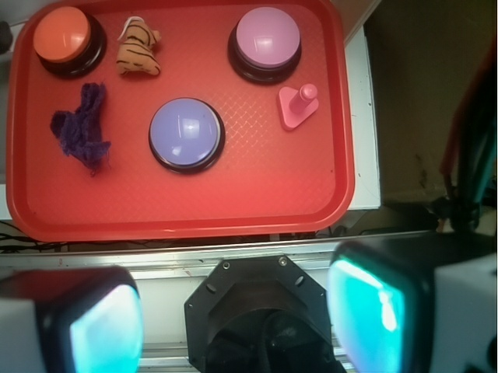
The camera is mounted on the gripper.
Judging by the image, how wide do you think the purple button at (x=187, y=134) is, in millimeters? 75
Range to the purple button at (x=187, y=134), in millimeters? 271
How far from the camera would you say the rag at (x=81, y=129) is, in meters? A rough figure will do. 0.25
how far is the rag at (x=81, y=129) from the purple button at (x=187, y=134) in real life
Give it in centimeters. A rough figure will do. 11
